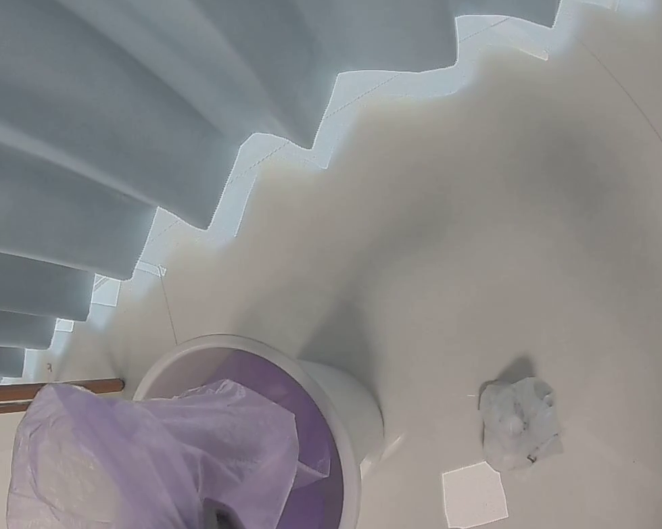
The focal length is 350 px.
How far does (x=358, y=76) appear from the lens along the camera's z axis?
559 mm

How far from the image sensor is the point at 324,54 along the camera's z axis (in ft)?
1.557

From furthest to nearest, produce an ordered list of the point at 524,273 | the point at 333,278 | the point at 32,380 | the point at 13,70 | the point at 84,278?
the point at 32,380, the point at 84,278, the point at 333,278, the point at 524,273, the point at 13,70

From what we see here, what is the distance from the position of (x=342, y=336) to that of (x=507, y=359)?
205mm

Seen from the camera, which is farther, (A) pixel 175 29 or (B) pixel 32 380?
(B) pixel 32 380

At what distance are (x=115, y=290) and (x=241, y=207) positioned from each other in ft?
1.107

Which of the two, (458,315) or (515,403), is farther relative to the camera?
(458,315)

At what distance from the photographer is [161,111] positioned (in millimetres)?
407

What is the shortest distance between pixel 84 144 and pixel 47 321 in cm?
57.6

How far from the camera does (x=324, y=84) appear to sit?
0.493 metres

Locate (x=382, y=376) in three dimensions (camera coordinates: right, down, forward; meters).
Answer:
(0.069, 0.138, 0.445)

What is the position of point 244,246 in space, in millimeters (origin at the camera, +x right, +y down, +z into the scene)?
(-135, -30, 557)

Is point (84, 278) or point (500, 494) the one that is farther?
point (84, 278)

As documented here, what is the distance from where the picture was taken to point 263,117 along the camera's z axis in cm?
46.9

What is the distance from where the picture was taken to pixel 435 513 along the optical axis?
377 mm

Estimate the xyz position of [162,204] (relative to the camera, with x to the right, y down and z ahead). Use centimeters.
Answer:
(-22.6, -9.1, 45.3)

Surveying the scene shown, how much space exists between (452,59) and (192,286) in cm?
52.2

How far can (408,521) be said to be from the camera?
0.383 metres

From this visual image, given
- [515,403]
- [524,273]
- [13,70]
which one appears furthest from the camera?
[524,273]

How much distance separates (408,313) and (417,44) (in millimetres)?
338

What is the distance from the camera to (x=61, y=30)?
0.258 metres

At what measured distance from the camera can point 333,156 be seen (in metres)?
0.542

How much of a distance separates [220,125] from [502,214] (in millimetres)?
395
